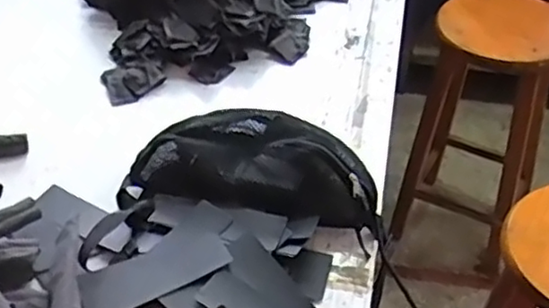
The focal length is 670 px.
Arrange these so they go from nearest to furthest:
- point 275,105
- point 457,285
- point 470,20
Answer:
point 275,105, point 470,20, point 457,285

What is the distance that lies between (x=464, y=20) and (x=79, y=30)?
0.776 m

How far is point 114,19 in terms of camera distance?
1082 mm

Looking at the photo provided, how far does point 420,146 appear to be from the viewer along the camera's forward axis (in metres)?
1.821

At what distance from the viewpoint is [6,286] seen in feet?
2.162

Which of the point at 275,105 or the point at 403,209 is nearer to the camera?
the point at 275,105

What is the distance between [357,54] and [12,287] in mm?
603

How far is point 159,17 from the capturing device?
3.358ft

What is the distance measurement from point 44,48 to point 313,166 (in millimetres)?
551

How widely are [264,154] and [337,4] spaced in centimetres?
46.9

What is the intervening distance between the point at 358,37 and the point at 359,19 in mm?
48

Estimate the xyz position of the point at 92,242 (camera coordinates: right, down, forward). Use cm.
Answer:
(-19.9, 9.7, 73.9)

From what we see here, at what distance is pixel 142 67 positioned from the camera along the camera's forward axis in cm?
97.6

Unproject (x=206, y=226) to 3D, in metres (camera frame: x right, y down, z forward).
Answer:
(-0.073, 0.078, 0.722)

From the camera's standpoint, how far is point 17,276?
0.669 meters

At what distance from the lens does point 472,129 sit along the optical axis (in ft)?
6.945

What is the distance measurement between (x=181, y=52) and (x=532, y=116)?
3.167ft

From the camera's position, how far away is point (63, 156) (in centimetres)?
86.5

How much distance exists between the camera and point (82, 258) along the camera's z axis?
728mm

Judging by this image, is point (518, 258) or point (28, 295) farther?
point (518, 258)

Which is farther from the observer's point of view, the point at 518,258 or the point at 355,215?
the point at 518,258

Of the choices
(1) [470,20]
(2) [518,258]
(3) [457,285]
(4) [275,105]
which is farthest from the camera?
(3) [457,285]

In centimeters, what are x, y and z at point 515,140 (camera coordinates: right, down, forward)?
(58.8, -3.4, 162.5)
